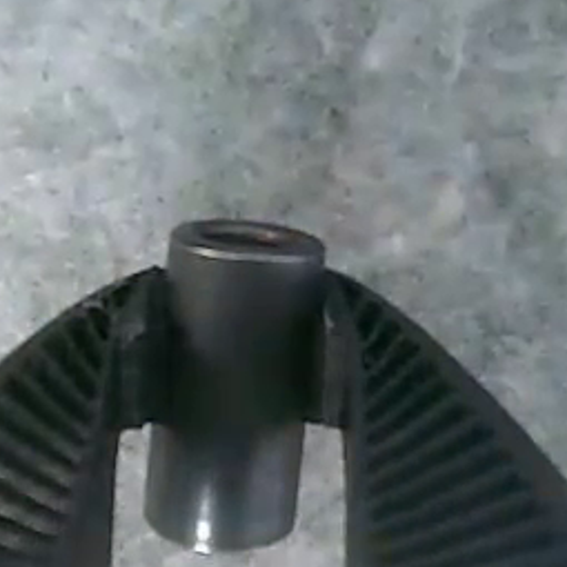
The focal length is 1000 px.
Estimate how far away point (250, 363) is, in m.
0.12
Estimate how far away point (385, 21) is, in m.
0.14
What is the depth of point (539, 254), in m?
0.14
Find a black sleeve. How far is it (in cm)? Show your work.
Pixel: (234, 385)
Edge pixels: (225, 549), (256, 222)
Size in pixels = sqrt((256 - 225)^2 + (549 - 222)^2) = 328 px
Real size ≈ 3.9 cm
Distance from the camera = focal length * real size / size in pixels = 1000 * 3.9 / 328 = 11.9 cm
